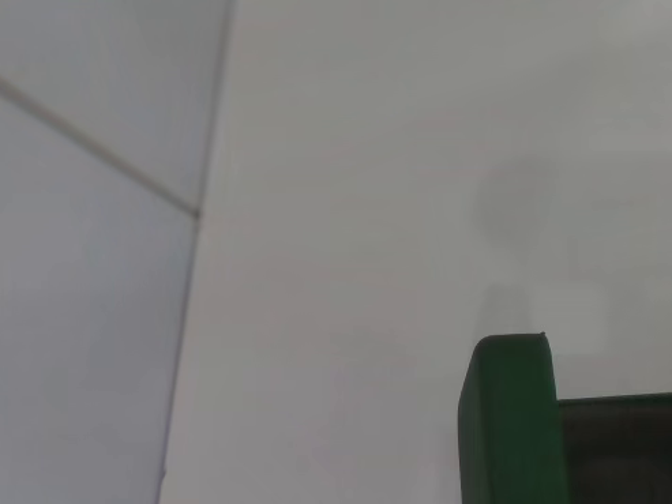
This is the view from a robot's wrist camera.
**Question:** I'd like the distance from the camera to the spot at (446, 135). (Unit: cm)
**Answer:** 40.3 centimetres

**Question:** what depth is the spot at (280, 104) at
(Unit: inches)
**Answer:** 18.5 inches

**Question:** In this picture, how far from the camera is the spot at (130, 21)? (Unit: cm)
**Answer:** 43.0 centimetres

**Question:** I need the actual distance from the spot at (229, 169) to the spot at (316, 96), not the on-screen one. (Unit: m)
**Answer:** 0.065 metres

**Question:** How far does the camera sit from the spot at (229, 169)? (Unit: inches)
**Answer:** 18.6 inches

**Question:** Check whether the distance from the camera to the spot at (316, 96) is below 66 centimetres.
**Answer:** yes

